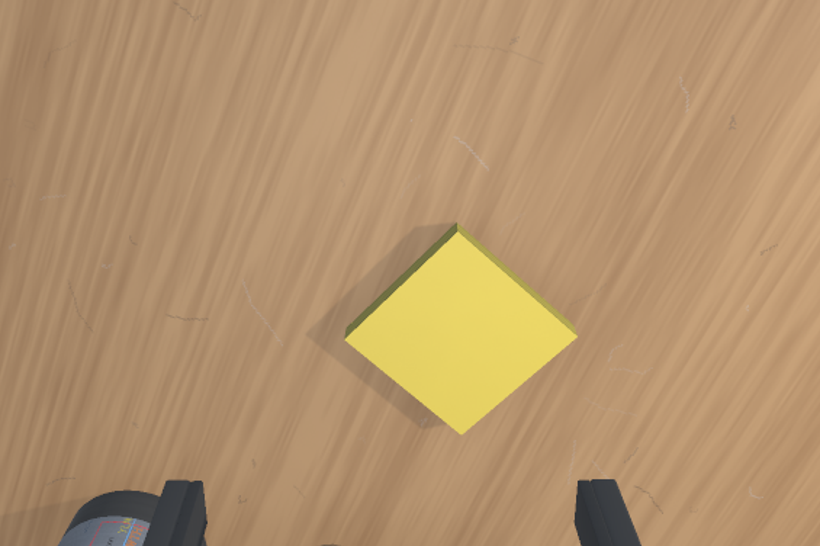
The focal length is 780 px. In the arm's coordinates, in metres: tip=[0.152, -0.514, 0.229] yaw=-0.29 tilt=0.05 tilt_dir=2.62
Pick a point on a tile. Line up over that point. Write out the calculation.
Tile: pixel (459, 330)
Going straight down, the gripper lands at: (404, 192)
Offset right in the image ~ 0.021 m
Offset up in the image ~ -0.051 m
Image right, in the arm's axes = (cos(yaw), sin(yaw)) = (cos(-0.29), sin(-0.29)) = (0.958, -0.286)
Image up, in the arm's axes = (-sin(yaw), cos(yaw)) = (0.286, 0.958)
Move = offset right * image right + offset up * image up = 0.021 * (0.958, -0.286) + (-0.051) * (0.286, 0.958) = (0.006, -0.055) m
New position = tip + move = (0.152, -0.514) + (0.006, -0.055) = (0.158, -0.569) m
Distance to move = sqrt(0.006**2 + (-0.055)**2) = 0.055 m
Lined up to begin with (within 0.02 m)? 0.055 >= 0.02, so no
